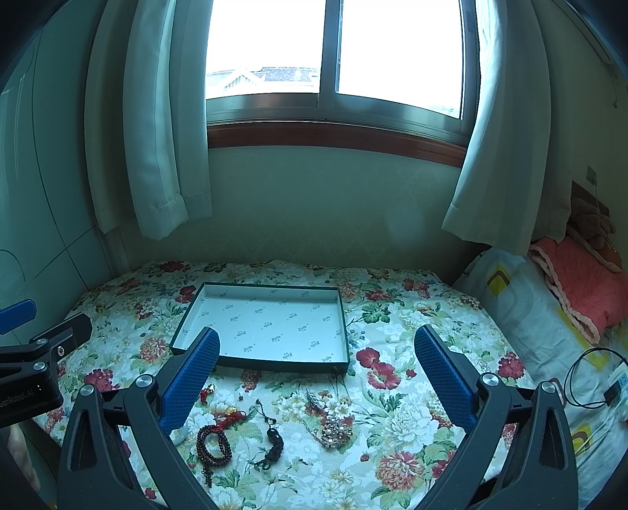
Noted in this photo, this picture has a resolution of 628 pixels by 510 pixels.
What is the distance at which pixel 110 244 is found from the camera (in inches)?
26.93

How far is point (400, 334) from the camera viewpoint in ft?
1.568

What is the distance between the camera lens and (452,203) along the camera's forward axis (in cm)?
56.7

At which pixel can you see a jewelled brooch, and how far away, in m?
(334, 430), 0.296 m

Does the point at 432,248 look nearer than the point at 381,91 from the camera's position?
No

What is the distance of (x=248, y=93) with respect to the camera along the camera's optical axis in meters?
0.641

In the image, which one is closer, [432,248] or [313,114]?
[313,114]

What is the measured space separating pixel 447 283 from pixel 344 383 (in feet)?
2.250

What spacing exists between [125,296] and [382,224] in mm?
804

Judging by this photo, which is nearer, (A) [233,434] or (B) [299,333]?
(A) [233,434]

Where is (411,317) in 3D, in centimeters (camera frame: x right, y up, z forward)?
(22.3, -12.8, 52.7)

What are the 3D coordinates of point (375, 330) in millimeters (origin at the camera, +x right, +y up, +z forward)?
(126, -144, 491)

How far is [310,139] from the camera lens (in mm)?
603

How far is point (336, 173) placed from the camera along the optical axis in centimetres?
65.6

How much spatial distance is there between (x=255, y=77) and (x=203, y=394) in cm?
88.9

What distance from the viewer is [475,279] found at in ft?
2.247

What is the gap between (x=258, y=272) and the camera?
662 mm

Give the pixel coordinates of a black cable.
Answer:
(589, 377)

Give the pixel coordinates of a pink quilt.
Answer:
[589,283]

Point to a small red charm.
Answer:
(207,392)

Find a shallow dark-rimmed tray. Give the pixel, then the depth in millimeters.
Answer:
(259, 363), 376 millimeters

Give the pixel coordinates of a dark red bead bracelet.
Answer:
(214, 441)

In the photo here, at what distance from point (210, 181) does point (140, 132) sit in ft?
0.929
